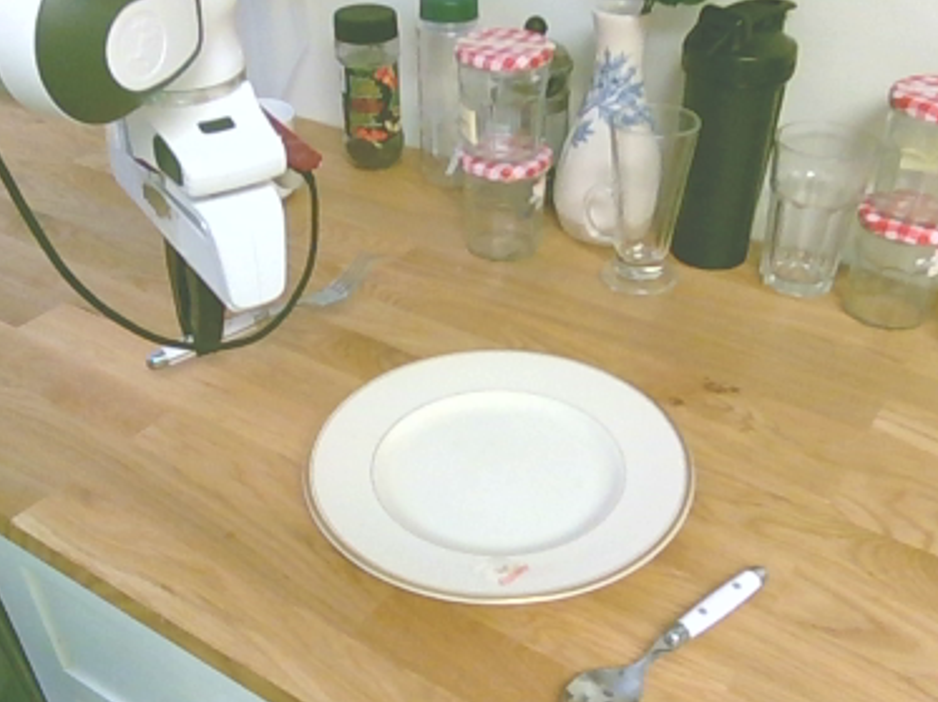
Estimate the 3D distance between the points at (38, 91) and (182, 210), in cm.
15.6
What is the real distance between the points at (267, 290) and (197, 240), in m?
0.06
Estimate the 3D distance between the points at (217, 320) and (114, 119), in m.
0.23
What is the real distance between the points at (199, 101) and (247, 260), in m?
0.10
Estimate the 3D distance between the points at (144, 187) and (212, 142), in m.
0.12
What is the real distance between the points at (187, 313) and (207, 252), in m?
0.11
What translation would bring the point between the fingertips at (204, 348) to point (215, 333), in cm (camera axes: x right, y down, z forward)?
1.2, -1.0, -1.7
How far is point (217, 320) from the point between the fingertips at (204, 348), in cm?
3.5
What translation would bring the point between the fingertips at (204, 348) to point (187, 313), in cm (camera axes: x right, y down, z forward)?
-0.5, -2.3, -2.8
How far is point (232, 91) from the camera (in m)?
0.60
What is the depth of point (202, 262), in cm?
63.9
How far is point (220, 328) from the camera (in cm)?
73.7
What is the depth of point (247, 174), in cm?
58.3
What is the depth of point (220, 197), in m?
0.59
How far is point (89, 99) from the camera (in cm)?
49.0
